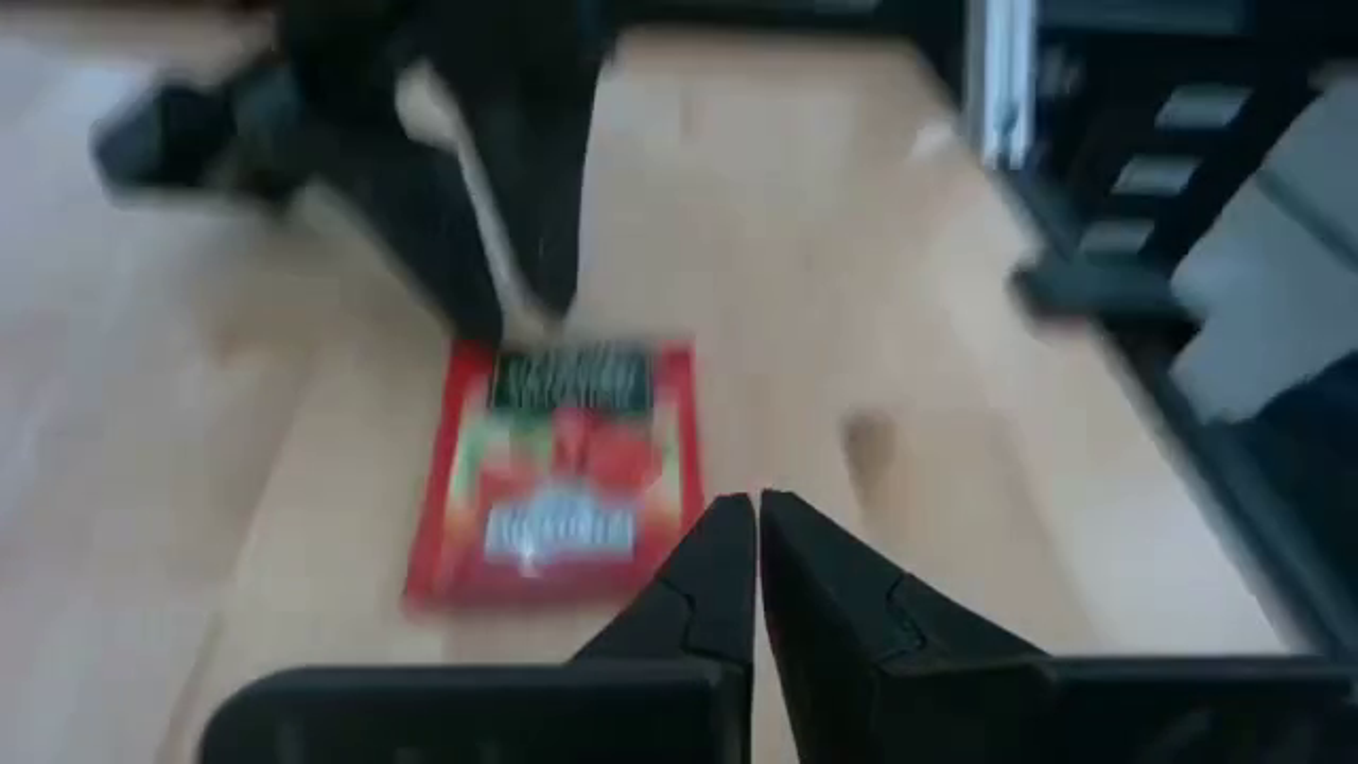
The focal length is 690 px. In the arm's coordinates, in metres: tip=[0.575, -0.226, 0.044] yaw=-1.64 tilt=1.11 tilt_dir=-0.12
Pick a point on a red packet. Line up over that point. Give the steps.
Red packet: pixel (563, 497)
Going straight down, the gripper lands at: (712, 631)
Offset right in the picture ≈ -0.034 m
Offset up in the picture ≈ 0.030 m
Picture right, in the arm's axes = (cos(yaw), sin(yaw)) = (cos(-1.64), sin(-1.64)) = (-0.069, -0.998)
Picture up, in the arm's axes = (-sin(yaw), cos(yaw)) = (0.998, -0.069)
Move = offset right × picture right + offset up × picture up = -0.034 × (-0.069, -0.998) + 0.030 × (0.998, -0.069) = (0.032, 0.032) m
Goal = tip + move = (0.575, -0.226) + (0.032, 0.032) = (0.607, -0.194) m
Distance to move = √(0.032² + 0.032²) = 0.045 m
Already lined up (within 0.02 m)? 0.045 ≥ 0.02, so no
